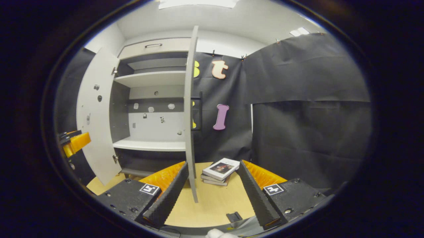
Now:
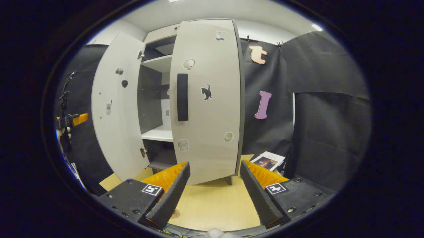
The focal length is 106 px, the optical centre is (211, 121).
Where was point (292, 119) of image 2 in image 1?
[251, 128]
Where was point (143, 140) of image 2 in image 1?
[115, 149]
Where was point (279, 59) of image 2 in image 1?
[240, 72]
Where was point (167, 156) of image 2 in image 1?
[137, 163]
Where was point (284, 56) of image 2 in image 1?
[245, 69]
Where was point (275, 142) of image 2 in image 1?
[235, 150]
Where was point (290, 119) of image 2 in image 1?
[248, 128]
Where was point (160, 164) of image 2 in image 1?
[131, 170]
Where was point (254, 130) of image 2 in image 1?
[213, 140]
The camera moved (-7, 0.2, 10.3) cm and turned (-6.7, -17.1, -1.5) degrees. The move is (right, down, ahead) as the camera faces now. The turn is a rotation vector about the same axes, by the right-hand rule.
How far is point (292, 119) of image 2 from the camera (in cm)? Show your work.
In image 1: (251, 128)
Lens distortion: too large to triangulate
Estimated depth: about 88.2 cm
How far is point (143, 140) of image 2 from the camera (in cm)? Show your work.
In image 1: (115, 149)
Lens distortion: too large to triangulate
Estimated depth: about 48.4 cm
